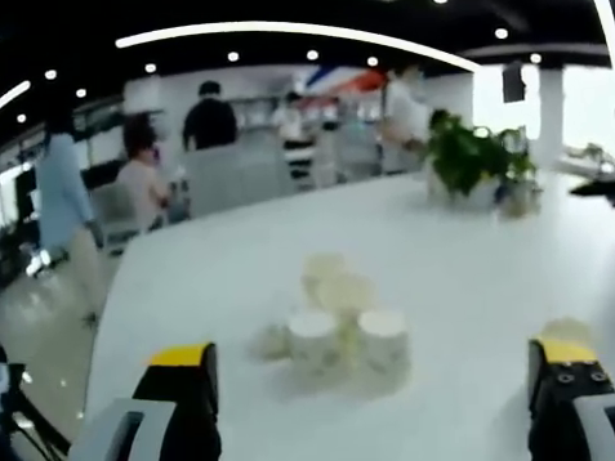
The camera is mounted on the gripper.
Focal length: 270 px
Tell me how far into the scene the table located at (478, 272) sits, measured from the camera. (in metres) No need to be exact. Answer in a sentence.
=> Measured from the camera, the table located at (478, 272) is 0.43m away.
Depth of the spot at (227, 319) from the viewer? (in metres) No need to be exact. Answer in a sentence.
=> The camera is separated from the spot at (227, 319) by 0.42m.
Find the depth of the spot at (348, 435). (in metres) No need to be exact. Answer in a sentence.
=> The spot at (348, 435) sits 0.21m from the camera.
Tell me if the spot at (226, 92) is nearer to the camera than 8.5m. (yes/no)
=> yes
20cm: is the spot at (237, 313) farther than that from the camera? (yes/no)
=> yes
